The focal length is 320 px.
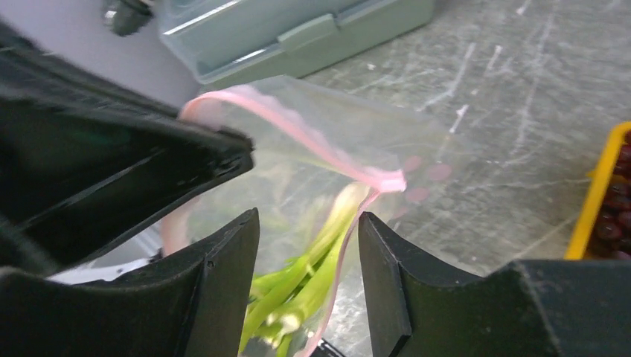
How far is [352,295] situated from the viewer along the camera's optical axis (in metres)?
0.50

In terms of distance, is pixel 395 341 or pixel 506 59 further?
pixel 506 59

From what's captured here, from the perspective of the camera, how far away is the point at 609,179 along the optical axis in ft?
1.25

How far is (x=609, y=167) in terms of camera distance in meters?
0.38

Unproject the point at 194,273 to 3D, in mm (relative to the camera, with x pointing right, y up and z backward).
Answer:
(-31, -23, -78)

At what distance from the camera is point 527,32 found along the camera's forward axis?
51.0 centimetres

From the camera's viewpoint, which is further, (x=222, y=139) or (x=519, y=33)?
(x=519, y=33)

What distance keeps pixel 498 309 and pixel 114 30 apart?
0.60m

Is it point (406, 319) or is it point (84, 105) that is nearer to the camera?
point (406, 319)

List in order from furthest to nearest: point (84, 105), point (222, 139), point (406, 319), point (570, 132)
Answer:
1. point (570, 132)
2. point (222, 139)
3. point (84, 105)
4. point (406, 319)

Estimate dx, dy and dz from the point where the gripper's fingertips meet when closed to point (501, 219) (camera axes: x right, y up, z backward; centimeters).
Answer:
(26.3, -4.1, -30.9)

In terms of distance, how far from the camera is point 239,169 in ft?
0.46

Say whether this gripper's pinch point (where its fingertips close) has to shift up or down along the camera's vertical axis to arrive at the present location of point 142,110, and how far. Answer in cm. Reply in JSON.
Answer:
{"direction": "up", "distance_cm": 4.2}

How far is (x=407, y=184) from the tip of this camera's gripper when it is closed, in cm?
38.9

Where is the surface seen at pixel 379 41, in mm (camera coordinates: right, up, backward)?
(103, 242, -572)

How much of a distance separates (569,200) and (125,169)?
523 millimetres

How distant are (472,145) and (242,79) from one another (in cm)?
39.7

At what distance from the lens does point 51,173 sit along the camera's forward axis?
0.10 metres

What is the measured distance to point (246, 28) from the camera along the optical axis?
0.49 metres

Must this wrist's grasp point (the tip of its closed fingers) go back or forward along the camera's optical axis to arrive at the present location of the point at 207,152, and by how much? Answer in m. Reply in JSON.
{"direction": "back", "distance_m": 0.020}

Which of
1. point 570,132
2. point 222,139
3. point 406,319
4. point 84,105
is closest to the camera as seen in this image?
point 406,319

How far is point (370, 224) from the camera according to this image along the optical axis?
0.12m

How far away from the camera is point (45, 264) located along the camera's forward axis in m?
0.11

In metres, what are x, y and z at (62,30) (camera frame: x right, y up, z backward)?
(-0.386, 0.220, -0.477)

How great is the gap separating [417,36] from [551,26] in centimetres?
20.4

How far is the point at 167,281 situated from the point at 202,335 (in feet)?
0.06

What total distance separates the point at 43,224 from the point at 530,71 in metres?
0.60
